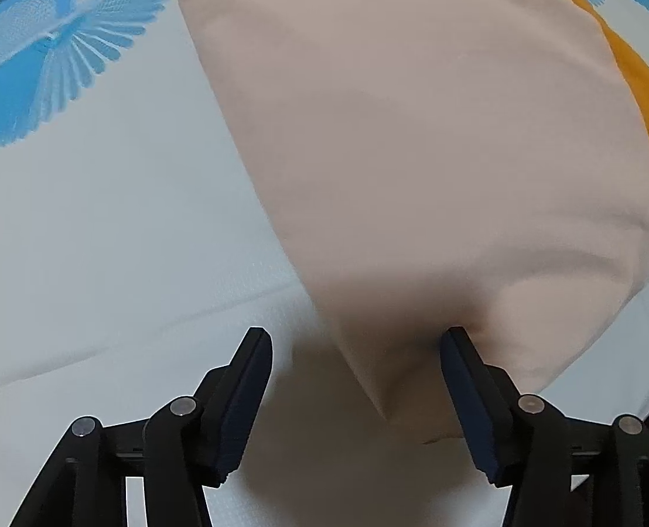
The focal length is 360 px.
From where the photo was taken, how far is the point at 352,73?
125 mm

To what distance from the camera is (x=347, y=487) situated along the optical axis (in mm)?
167

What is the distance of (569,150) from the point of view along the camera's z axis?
0.412 feet

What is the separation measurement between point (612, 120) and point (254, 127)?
0.180 meters

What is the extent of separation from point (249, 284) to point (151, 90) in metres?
0.159

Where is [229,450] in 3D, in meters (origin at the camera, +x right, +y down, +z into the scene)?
(-0.023, 0.043, 0.073)

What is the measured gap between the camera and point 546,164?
0.122m

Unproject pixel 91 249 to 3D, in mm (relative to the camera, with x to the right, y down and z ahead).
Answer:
(-147, -7, 194)

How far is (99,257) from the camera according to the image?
7.59 inches

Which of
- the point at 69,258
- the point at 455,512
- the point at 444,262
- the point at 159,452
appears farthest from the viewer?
the point at 69,258

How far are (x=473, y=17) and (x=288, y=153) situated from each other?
0.366ft

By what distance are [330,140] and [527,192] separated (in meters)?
0.077

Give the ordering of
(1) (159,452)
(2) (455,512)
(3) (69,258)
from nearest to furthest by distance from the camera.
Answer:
1. (1) (159,452)
2. (2) (455,512)
3. (3) (69,258)

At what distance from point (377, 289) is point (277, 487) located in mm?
128

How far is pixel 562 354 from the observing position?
12.3 cm

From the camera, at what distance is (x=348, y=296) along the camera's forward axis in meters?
0.129

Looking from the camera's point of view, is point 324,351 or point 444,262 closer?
point 444,262

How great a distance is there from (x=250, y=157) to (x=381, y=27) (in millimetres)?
79

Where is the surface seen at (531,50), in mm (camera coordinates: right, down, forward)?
(99, -103, 132)

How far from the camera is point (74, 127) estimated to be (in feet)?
0.698

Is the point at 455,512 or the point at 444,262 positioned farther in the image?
the point at 455,512

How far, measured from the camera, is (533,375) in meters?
0.122
